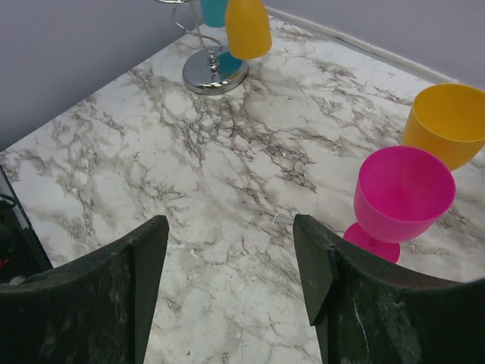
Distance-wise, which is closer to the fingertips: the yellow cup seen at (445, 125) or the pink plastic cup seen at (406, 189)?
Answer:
the pink plastic cup
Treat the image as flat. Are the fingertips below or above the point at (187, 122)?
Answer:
below
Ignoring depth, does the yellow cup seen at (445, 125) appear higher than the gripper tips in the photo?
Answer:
yes
